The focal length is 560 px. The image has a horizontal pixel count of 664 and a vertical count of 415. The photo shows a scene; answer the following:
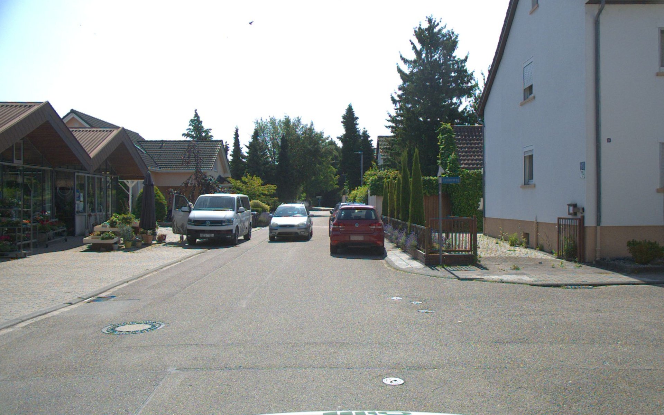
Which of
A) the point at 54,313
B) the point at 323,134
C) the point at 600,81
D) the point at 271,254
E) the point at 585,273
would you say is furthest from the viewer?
the point at 323,134

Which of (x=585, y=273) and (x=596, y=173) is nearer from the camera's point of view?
(x=585, y=273)

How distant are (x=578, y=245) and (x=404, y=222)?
5913 mm

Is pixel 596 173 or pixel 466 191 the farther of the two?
pixel 466 191

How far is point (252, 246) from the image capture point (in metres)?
20.9

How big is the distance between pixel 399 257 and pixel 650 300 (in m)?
7.76

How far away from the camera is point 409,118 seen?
55742 millimetres

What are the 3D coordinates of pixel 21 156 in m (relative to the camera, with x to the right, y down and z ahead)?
(-11.08, -1.60, 19.57)

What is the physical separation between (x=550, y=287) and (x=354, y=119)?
59.7 meters

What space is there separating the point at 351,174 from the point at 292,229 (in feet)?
154

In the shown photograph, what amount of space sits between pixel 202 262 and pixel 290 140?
50.7 metres

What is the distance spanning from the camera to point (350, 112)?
227 feet

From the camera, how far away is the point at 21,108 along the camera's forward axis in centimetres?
1828

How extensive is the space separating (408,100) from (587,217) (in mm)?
45135

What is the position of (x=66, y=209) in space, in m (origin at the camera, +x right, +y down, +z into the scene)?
(-12.83, 0.23, 26.39)

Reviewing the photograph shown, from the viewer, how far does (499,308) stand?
27.2 ft

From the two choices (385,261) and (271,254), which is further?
(271,254)

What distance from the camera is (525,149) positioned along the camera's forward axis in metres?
18.8

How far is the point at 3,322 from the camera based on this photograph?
7.87m

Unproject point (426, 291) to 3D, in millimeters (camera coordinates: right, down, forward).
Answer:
(1587, 1488, 9947)

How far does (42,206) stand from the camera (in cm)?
2171

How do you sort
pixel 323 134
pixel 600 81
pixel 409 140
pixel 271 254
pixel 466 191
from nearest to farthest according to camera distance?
pixel 600 81, pixel 271 254, pixel 466 191, pixel 409 140, pixel 323 134

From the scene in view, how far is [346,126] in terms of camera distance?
6928cm
